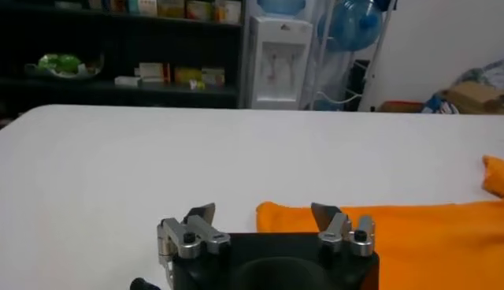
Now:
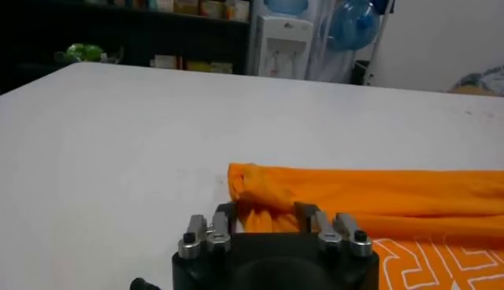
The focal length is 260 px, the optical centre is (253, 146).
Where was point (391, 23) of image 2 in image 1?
[394, 18]
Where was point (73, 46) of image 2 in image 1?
[46, 57]
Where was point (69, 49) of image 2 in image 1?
[42, 60]
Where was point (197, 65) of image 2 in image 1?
[186, 72]
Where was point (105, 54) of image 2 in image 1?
[83, 65]
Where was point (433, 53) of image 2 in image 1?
[434, 49]
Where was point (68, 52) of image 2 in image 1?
[41, 64]
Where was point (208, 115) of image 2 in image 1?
[220, 197]
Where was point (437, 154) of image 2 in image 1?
out of view
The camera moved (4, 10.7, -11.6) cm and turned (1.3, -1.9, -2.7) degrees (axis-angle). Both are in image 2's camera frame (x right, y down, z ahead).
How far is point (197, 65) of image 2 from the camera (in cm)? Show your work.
Match in image 1: (186, 72)
Lens distortion: small
With the camera's turn undone = (186, 72) rotated by (-1.3, 1.9, 2.7) degrees = (199, 76)
Disparity in y = 76 - 65 = 11 px
Pixels from centre = 76 - 146 = -70 px
Depth = (focal length × move down - pixels from centre × move ahead) / disparity = (260 × 10.7 - (-70) × (-11.6)) / 11 = (2782 - 812) / 11 = 1970 / 11 = 179.1 cm
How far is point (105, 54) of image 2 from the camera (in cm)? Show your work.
Match in image 1: (83, 65)
Lens distortion: small
With the camera's turn undone = (83, 65) rotated by (-1.3, 1.9, 2.7) degrees = (100, 66)
Disparity in y = 66 - 54 = 12 px
Pixels from centre = 66 - 146 = -80 px
Depth = (focal length × move down - pixels from centre × move ahead) / disparity = (260 × 10.7 - (-80) × (-11.6)) / 12 = (2782 - 928) / 12 = 1854 / 12 = 154.5 cm
